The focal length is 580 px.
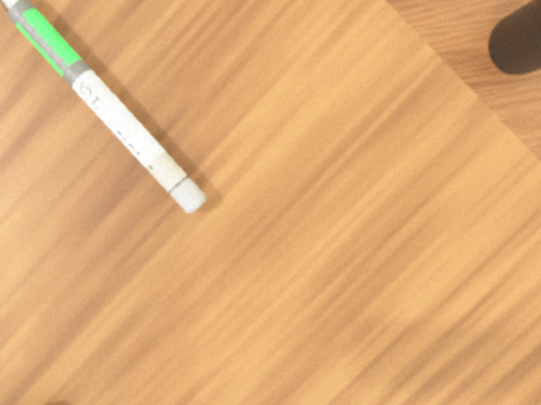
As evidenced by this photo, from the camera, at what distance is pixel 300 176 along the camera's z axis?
192mm

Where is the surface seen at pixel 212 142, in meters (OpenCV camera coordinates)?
(-0.019, -0.019, 0.192)

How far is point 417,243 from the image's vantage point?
19.3 centimetres

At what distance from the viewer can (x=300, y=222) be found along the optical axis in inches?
7.62

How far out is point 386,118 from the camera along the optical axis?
0.624ft

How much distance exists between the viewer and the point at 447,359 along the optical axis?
196 mm

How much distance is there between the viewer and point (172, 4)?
18.9cm

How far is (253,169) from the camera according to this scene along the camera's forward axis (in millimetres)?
192

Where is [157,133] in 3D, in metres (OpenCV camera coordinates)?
(-0.037, -0.022, 0.192)

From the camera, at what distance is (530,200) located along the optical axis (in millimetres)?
191
